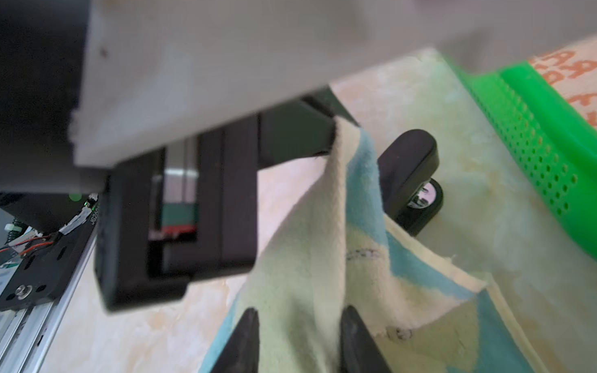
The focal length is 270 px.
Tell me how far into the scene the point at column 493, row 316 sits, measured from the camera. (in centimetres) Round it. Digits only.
17
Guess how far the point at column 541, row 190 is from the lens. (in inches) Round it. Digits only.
7
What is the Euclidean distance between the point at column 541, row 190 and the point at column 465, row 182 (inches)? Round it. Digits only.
2
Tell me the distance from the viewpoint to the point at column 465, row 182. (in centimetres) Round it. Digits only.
22
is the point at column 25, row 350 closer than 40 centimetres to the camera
Yes.
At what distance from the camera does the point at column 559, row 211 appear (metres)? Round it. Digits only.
0.17
